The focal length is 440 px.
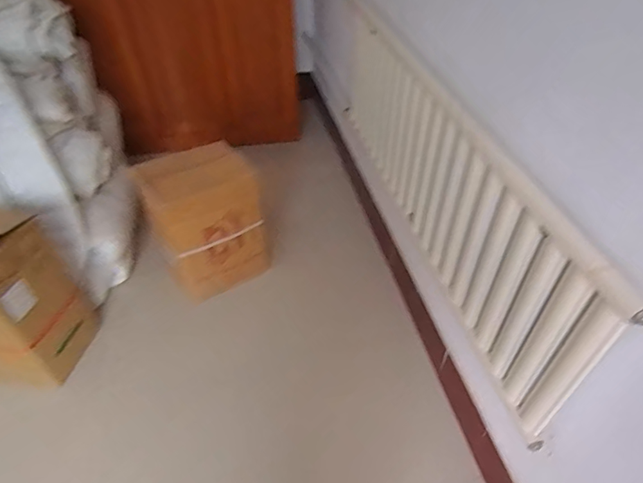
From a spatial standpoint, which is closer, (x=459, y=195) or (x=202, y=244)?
(x=459, y=195)

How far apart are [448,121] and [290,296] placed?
133.1 centimetres

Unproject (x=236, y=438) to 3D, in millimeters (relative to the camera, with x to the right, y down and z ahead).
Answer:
(-330, 780, 1724)

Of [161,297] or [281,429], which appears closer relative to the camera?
[281,429]

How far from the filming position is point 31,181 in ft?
5.699

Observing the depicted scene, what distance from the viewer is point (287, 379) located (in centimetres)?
197.7

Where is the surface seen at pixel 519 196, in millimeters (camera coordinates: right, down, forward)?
(453, -103, 964)

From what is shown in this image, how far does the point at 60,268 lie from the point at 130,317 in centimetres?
41.3

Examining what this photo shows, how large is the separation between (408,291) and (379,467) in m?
0.871

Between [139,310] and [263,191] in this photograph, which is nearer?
[139,310]

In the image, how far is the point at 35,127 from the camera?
1.795 metres

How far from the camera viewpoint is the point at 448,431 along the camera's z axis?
58.55 inches

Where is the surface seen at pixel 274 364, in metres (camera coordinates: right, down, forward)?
(-0.213, 0.576, 2.051)

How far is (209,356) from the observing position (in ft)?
6.743

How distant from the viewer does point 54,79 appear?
208.1cm

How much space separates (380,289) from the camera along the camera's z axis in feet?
7.535

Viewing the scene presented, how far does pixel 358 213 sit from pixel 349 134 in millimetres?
432

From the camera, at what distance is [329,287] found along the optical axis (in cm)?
233.0

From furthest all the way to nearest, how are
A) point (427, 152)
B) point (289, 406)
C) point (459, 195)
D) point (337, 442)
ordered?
point (289, 406) → point (337, 442) → point (427, 152) → point (459, 195)

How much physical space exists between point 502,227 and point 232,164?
41.99 inches

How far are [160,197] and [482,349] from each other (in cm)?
125.4

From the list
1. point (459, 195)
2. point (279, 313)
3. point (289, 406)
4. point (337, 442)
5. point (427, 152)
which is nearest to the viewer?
point (459, 195)

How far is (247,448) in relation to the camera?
1.689 m
